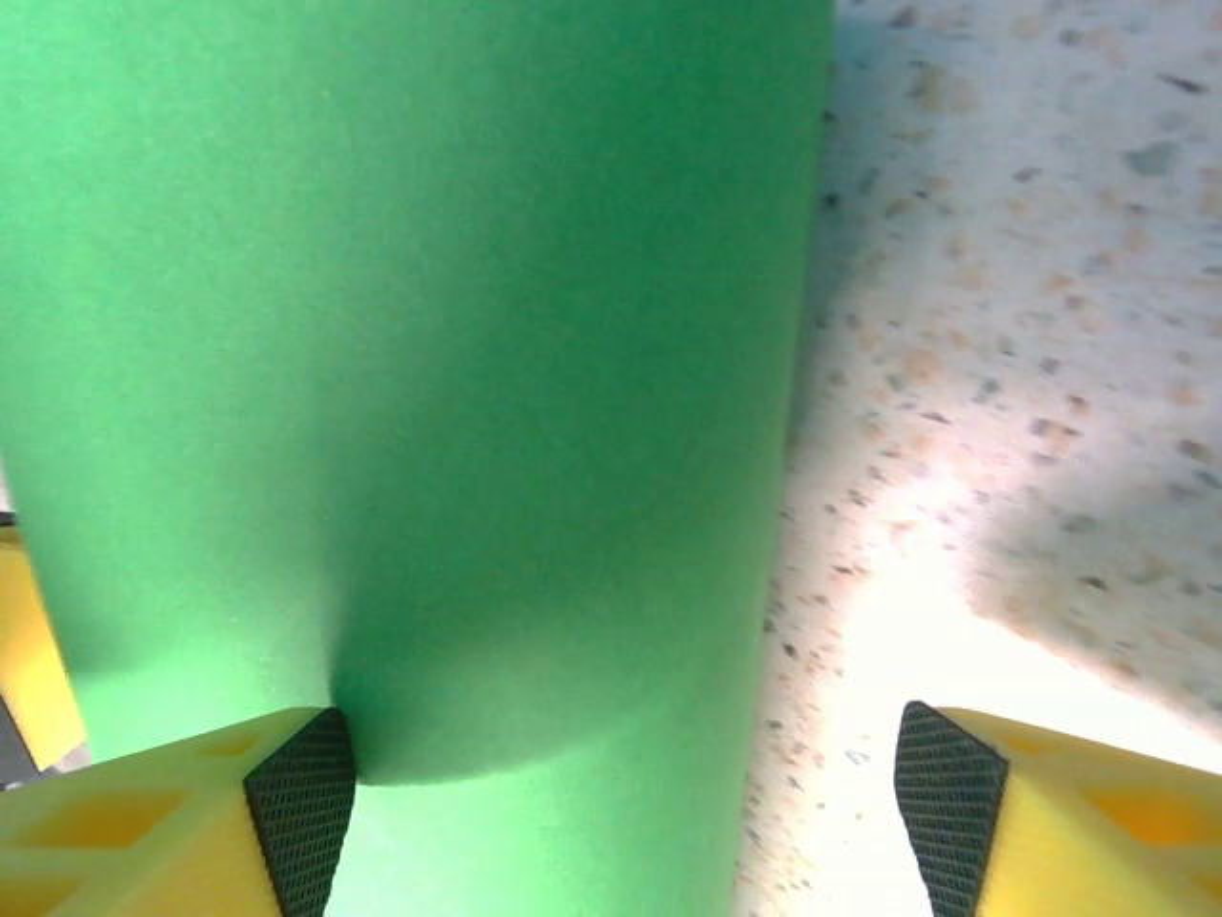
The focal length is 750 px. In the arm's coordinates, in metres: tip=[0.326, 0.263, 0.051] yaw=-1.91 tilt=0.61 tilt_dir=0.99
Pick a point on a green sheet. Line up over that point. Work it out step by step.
Green sheet: pixel (401, 300)
Spot straight below the gripper: (657, 711)
Gap right in the image ≈ -0.017 m
Gap up in the image ≈ 0.054 m
Image right, in the arm's axes = (cos(yaw), sin(yaw)) = (cos(-1.91), sin(-1.91)) = (-0.333, -0.943)
Image up, in the arm's axes = (-sin(yaw), cos(yaw)) = (0.943, -0.333)
Move = gap right × image right + gap up × image up = -0.017 × (-0.333, -0.943) + 0.054 × (0.943, -0.333) = (0.057, -0.002) m
Goal = tip + move = (0.326, 0.263) + (0.057, -0.002) = (0.383, 0.261) m
Distance to move = √(0.057² + (-0.002)²) = 0.057 m
Lined up before moving (within 0.02 m)? 0.057 ≥ 0.02, so no
